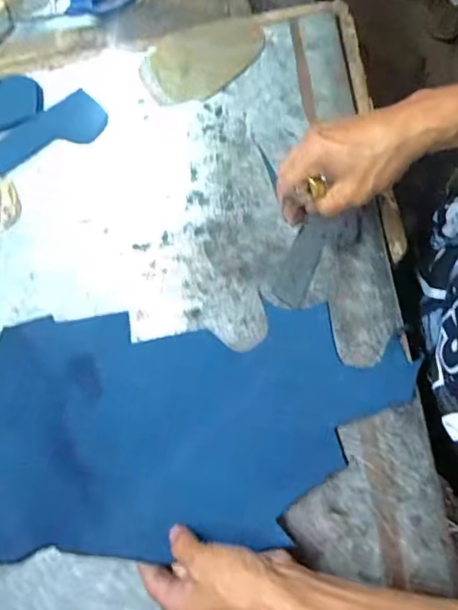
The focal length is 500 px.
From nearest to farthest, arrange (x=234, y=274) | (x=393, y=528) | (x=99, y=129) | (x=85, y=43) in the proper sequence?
1. (x=393, y=528)
2. (x=234, y=274)
3. (x=99, y=129)
4. (x=85, y=43)

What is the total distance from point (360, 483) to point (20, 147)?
499 mm

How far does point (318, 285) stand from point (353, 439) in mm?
148

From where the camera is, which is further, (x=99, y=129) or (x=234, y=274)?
(x=99, y=129)

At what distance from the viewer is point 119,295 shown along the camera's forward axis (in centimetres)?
52.6

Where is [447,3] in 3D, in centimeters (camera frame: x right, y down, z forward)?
(71.5, -99.6, 145.2)

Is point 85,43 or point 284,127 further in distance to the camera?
point 85,43

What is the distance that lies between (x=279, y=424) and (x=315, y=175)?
0.23 meters

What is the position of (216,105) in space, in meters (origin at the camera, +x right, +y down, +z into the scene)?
(-0.010, -0.225, 0.541)

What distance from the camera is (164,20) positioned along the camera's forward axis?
612 millimetres

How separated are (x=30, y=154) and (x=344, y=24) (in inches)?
15.01

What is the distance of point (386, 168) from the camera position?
1.190 ft

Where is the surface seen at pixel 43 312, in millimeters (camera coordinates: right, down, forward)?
(-179, 2, 534)

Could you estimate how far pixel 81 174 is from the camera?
56.2 cm

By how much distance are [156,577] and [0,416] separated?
0.21 metres

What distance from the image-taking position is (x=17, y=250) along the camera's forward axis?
0.56 meters

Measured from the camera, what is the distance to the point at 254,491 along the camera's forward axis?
1.501 ft

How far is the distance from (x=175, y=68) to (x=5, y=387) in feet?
1.24

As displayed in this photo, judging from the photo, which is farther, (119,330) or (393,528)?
(119,330)

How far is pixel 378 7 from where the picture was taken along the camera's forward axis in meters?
1.55

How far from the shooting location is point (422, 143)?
347mm

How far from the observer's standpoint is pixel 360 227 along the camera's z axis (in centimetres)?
48.2

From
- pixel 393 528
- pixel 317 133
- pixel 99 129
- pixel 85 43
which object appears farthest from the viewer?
pixel 85 43
